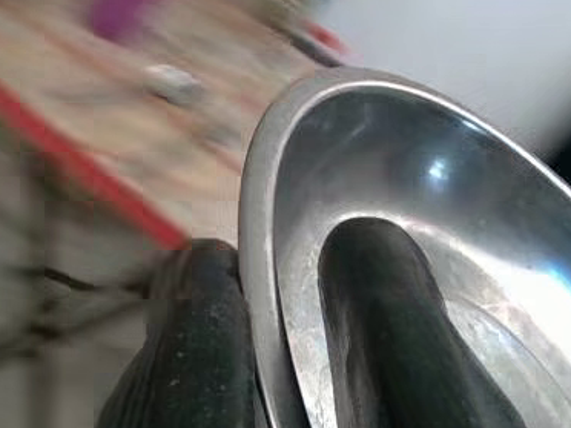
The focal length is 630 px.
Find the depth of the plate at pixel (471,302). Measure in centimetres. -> about 19.0 centimeters
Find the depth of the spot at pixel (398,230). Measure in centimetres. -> about 9.6 centimeters
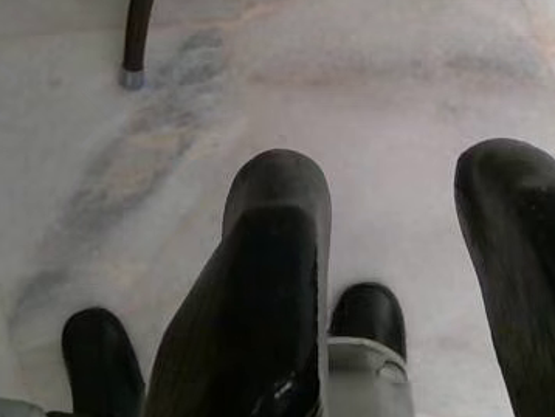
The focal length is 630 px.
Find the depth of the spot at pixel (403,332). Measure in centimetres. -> about 61.1 centimeters
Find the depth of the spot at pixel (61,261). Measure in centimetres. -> about 67.7 centimeters
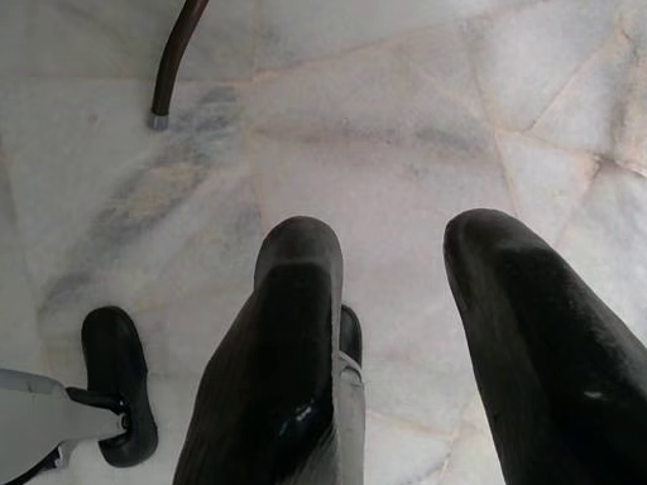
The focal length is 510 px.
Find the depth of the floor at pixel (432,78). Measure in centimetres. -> about 62.8 centimeters
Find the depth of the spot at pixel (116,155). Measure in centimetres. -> about 64.9 centimeters
